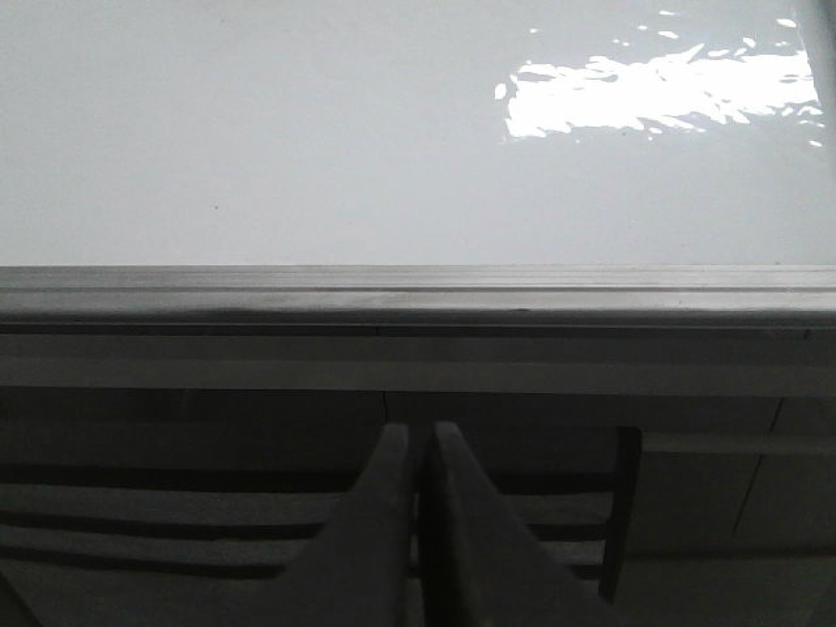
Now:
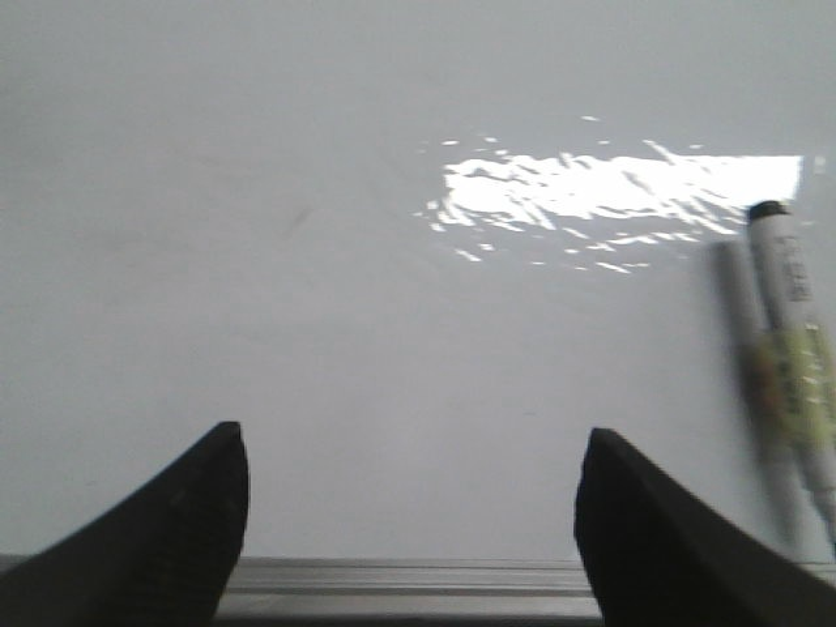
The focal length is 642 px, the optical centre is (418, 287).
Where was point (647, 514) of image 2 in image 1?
on the gripper
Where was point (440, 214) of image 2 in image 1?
out of view
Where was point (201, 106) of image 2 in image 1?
out of view
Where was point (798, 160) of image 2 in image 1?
out of view
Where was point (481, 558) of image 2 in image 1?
[584, 264]
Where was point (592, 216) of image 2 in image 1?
out of view
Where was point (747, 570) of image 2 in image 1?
on the gripper
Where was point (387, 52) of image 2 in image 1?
out of view
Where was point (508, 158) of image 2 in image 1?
out of view
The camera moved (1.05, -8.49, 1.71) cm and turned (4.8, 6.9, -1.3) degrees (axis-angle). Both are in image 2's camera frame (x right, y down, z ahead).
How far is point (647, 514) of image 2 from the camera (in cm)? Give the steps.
In image 1: it moves with the camera, so can't triangulate
Depth by eye ≈ 8.9 cm
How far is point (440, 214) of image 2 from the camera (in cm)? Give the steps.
In image 1: out of view, so can't triangulate
Depth by eye ≈ 26.5 cm
